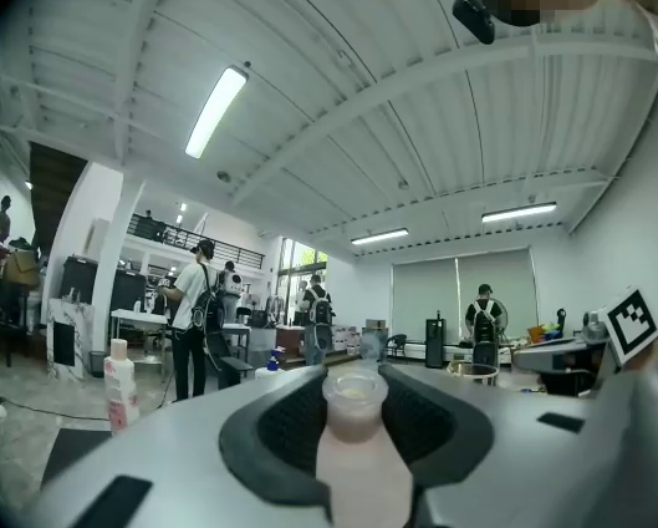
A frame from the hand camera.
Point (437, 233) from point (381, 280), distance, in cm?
204.8 centimeters
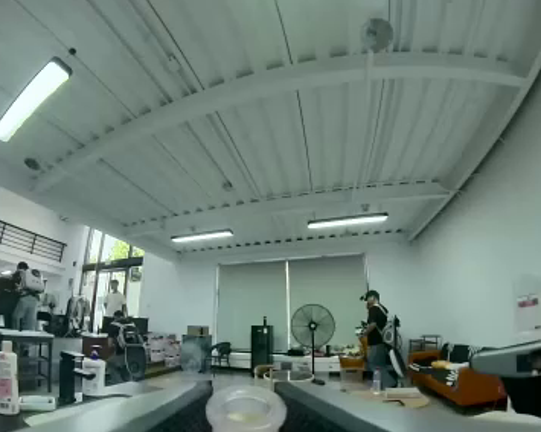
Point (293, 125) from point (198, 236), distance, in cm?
255.6 centimeters
